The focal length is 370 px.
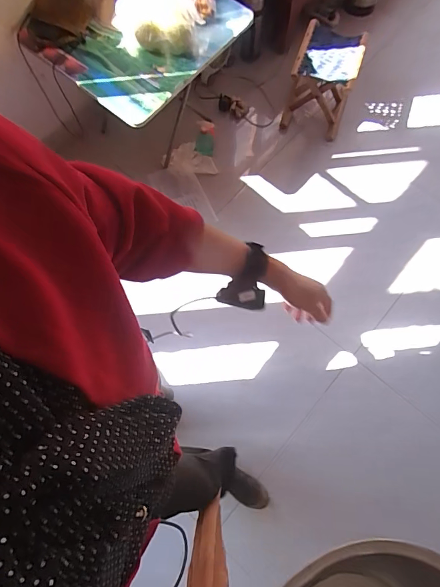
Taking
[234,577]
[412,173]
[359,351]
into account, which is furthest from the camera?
[412,173]

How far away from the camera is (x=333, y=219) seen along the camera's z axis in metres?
1.599

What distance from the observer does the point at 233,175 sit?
1.679 m

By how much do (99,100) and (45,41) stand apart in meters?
0.373

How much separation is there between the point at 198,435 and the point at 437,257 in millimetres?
1182

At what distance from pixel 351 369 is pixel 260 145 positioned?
1.110m

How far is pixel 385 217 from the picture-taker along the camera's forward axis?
1582mm

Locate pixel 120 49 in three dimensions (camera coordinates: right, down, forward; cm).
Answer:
(-35.1, -86.1, 130.7)

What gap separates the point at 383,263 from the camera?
1510 millimetres

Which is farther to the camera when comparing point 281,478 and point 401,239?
point 401,239

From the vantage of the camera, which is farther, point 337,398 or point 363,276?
point 363,276

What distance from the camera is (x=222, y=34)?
1311 millimetres

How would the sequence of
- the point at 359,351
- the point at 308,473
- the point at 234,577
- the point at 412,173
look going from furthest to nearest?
the point at 412,173 > the point at 359,351 > the point at 308,473 > the point at 234,577

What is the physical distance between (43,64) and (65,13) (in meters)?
0.191

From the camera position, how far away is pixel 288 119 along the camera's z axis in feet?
5.706

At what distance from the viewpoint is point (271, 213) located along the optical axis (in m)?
1.635

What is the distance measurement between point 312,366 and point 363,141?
106.0 centimetres

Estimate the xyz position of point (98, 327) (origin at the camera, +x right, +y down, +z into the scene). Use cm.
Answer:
(-8.5, 2.4, 25.9)

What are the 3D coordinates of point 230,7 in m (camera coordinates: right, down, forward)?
(0.036, -1.001, 1.297)

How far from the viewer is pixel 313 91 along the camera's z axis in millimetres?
1645

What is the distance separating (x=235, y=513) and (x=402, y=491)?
550 mm

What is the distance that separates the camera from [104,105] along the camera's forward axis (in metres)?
1.234

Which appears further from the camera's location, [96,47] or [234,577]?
[96,47]
